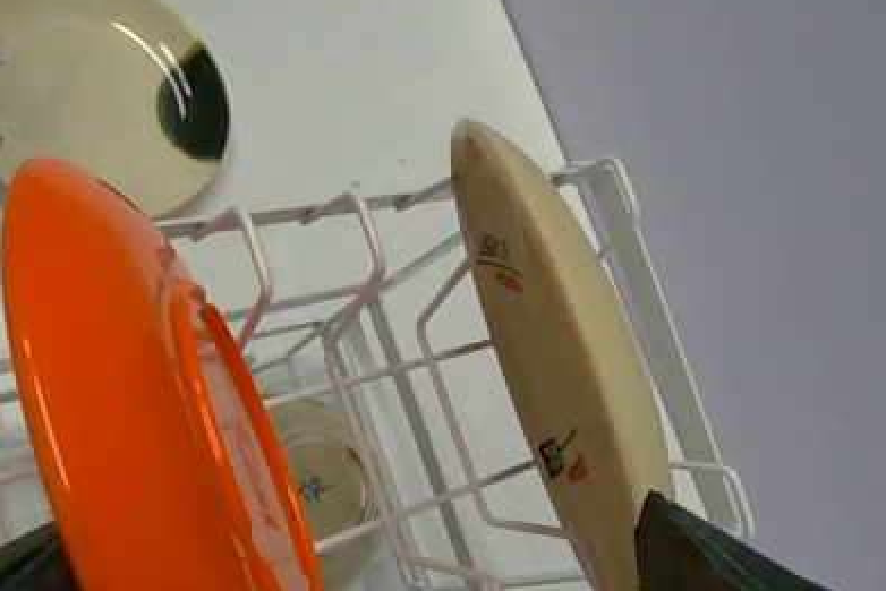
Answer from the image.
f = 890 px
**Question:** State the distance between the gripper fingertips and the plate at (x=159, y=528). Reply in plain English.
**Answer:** I estimate 36 mm.

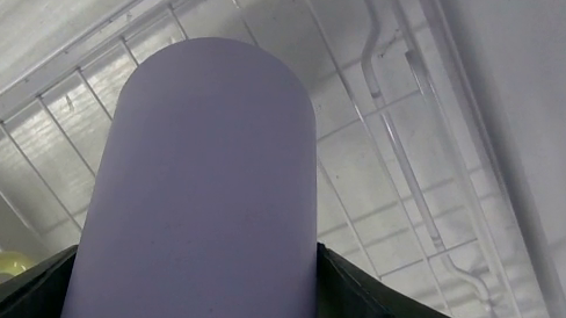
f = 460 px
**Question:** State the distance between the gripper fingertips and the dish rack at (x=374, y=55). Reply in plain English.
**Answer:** I estimate 156 mm.

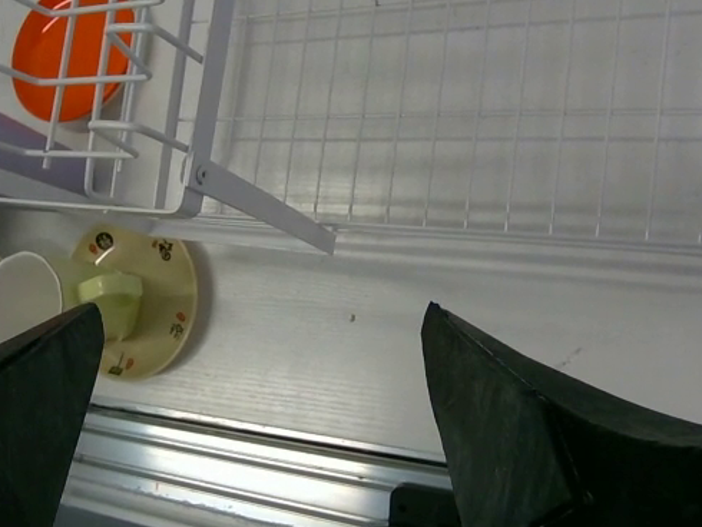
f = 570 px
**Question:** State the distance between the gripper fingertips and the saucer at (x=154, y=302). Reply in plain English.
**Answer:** I estimate 376 mm.

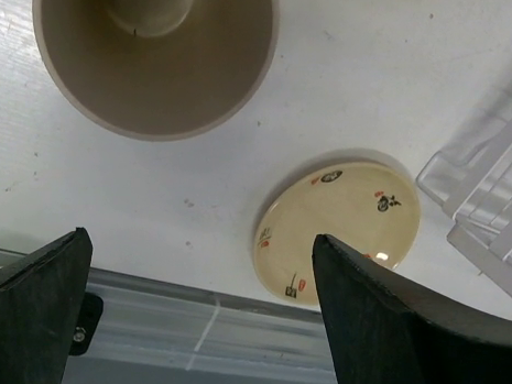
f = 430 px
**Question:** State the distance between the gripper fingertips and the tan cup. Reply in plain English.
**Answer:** I estimate 175 mm.

